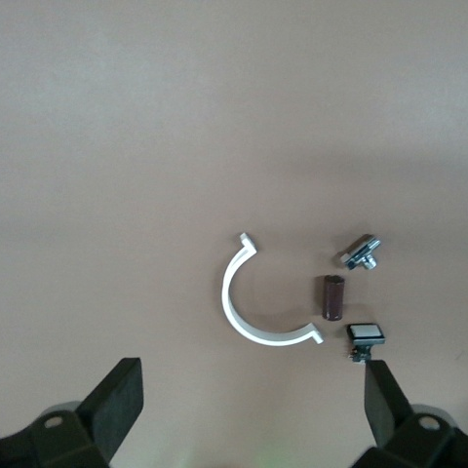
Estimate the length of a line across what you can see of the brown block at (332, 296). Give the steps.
Physical size ≈ 6.6 cm
Opposite edges: (332, 321), (333, 275)
Apparent size = sqrt((333 - 332)^2 + (321 - 275)^2) = 46 px
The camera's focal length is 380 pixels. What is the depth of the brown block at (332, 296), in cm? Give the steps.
Distance from the camera = focal length * physical size / apparent size = 380 * 6.6 / 46 = 54.5 cm
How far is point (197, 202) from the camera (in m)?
0.505
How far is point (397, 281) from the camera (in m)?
0.567
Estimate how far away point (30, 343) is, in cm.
54.2
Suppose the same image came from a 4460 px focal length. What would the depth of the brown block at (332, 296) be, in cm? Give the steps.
Distance from the camera = focal length * physical size / apparent size = 4460 * 6.6 / 46 = 639.9 cm
